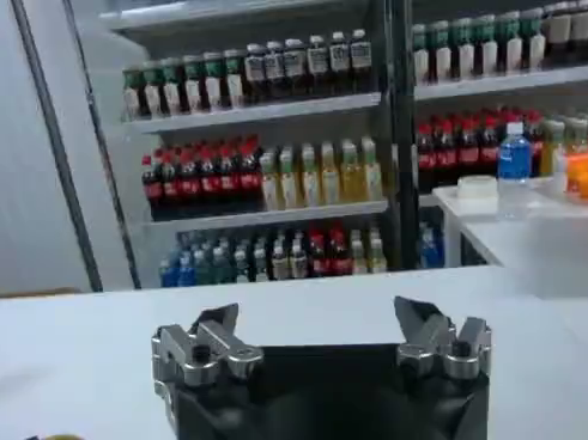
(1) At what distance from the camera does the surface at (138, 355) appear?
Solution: I'd estimate 52.3 cm.
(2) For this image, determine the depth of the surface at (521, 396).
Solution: Estimated at 36.9 cm.
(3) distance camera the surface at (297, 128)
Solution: Looks like 165.1 cm.
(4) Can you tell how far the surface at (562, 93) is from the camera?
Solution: The camera is 148.3 cm from the surface at (562, 93).
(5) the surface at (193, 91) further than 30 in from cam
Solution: Yes
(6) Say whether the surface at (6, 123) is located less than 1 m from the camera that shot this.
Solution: No
